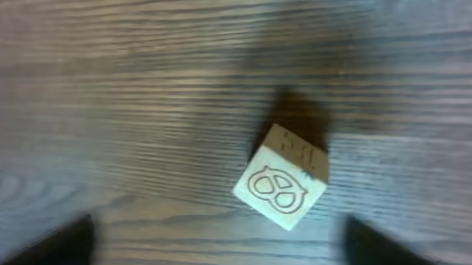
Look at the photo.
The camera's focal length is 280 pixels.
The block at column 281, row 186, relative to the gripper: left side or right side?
right
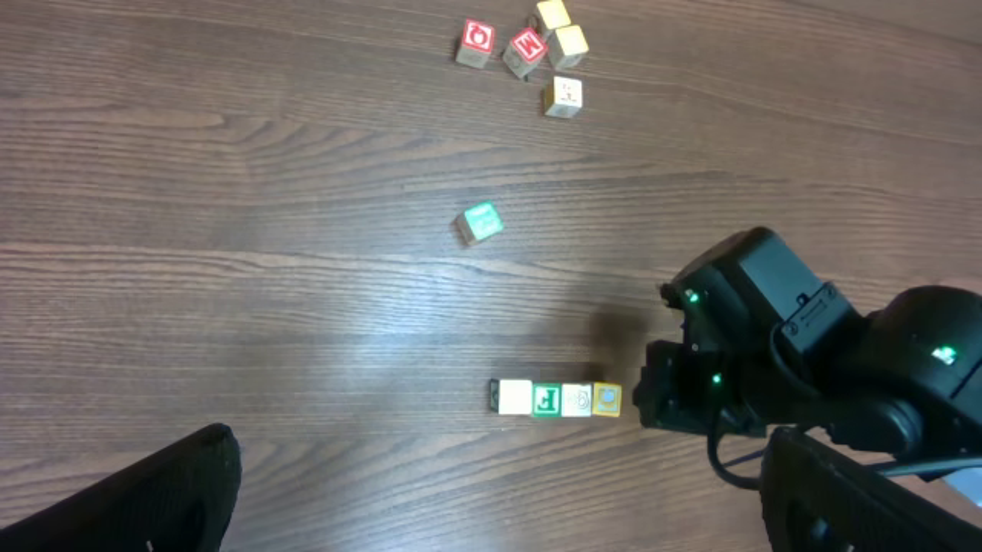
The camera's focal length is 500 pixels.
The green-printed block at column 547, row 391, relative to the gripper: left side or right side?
right
